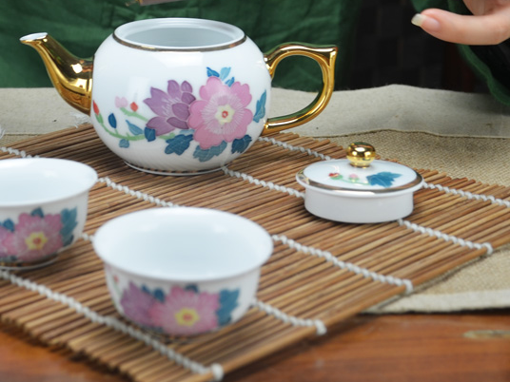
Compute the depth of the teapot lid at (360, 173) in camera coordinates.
24.6 inches.
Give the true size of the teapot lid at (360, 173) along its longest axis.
2.3 inches.
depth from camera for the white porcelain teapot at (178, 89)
25.5 inches.
